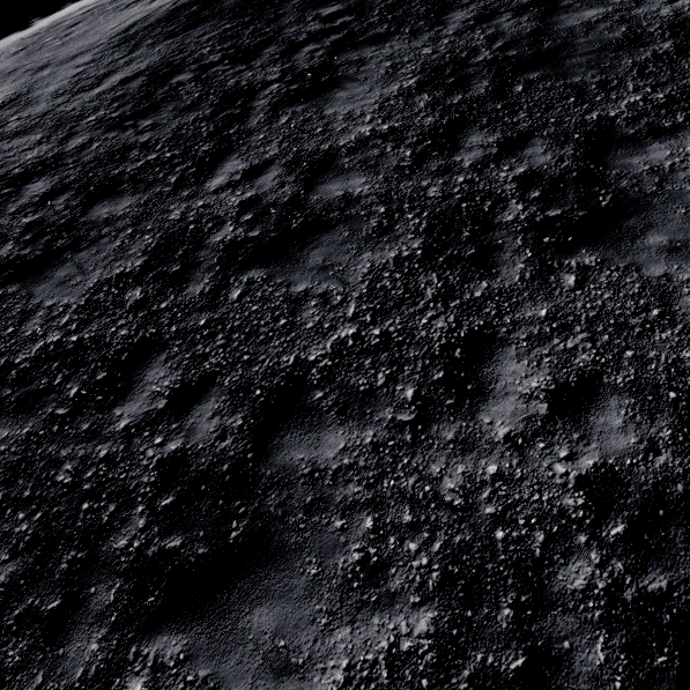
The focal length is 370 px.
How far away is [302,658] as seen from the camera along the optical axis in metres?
2.96

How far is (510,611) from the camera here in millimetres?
2843

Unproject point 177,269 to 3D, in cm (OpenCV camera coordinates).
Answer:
(-244, -109, 552)

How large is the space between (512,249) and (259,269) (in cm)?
335

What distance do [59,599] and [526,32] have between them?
10.9 m

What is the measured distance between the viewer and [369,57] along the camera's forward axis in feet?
25.3

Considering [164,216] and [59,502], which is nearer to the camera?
[59,502]

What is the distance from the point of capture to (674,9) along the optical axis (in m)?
6.55

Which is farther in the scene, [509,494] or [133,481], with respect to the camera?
[133,481]

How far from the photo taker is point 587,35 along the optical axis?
263 inches

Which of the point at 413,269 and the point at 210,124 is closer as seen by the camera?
the point at 413,269

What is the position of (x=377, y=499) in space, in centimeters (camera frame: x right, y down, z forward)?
(31, 146, 344)

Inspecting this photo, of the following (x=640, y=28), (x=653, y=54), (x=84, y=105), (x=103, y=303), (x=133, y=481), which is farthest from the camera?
(x=84, y=105)

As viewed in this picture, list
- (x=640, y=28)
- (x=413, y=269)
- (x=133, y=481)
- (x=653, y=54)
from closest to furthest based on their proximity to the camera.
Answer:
(x=133, y=481)
(x=413, y=269)
(x=653, y=54)
(x=640, y=28)

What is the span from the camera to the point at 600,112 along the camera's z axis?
18.5 ft

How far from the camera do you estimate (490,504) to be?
3236mm

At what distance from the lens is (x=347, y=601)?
122 inches

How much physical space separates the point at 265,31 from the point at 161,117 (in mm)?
3596

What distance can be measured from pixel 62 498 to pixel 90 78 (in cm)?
1104

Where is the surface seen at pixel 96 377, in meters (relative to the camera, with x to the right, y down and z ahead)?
(-3.14, 0.42, 4.77)

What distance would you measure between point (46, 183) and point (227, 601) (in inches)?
334

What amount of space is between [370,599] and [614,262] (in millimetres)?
4426

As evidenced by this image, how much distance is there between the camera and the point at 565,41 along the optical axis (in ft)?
22.0
